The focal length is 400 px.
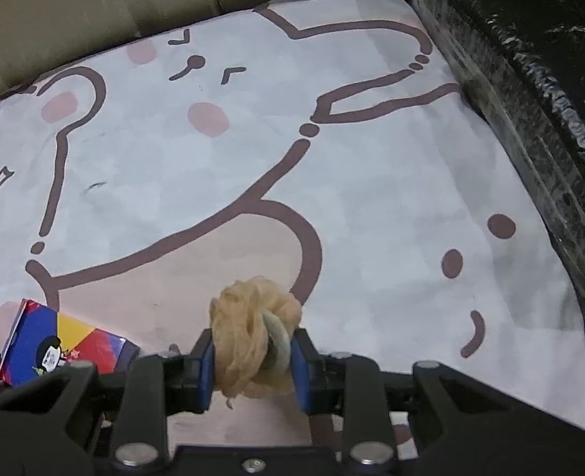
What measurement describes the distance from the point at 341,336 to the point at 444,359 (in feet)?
0.20

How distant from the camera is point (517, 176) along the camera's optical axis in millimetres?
258

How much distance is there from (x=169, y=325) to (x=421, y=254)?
0.525 ft

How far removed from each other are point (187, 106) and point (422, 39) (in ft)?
0.74

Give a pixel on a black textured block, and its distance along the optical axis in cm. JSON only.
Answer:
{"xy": [573, 81], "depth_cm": 19.9}

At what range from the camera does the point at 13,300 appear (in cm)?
25.3

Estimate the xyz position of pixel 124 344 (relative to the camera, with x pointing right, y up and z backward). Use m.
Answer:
(-0.095, -0.061, -0.211)

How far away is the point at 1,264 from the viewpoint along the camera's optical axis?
0.27m

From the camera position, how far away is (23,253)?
10.75 inches

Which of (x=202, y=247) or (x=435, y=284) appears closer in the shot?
(x=435, y=284)

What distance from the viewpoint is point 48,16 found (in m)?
0.33

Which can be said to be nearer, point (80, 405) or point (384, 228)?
point (80, 405)

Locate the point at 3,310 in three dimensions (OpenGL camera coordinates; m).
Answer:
(-0.222, -0.056, -0.251)

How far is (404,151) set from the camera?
27.7cm

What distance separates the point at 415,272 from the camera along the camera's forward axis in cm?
23.5

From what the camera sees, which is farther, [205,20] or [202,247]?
[205,20]

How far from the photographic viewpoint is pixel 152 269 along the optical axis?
0.831 feet

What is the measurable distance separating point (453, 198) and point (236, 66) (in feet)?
0.71

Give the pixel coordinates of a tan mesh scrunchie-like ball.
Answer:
(249, 340)
